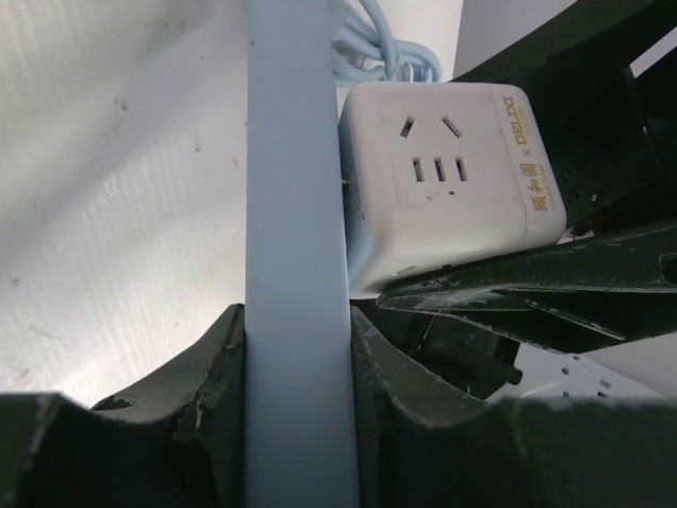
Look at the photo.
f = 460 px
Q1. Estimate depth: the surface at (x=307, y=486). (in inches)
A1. 4.1 inches.

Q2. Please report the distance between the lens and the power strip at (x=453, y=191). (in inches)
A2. 5.3 inches.

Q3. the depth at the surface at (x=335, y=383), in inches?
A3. 4.5 inches.

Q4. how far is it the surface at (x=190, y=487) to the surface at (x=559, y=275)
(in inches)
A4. 4.3 inches.

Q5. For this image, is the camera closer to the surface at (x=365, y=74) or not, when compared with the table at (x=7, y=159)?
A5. No.

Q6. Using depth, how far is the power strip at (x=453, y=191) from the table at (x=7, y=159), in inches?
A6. 5.5 inches.

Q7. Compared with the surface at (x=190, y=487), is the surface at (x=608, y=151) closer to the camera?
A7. No.

